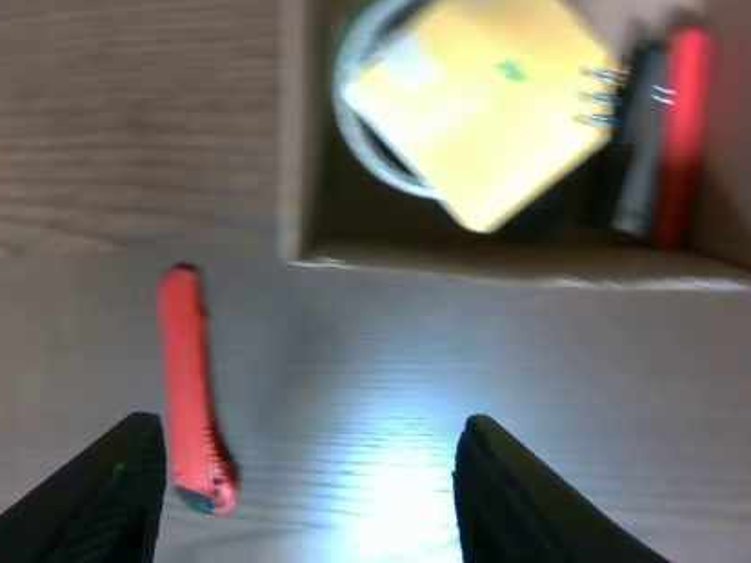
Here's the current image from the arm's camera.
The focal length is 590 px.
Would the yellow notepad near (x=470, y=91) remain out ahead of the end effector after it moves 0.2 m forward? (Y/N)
N
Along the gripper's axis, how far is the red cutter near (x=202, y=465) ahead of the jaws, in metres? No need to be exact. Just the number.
0.19
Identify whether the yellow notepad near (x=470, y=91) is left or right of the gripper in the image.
right
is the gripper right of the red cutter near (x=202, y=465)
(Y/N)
Y
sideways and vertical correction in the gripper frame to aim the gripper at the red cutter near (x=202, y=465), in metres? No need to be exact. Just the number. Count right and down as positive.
-0.06, 0.21
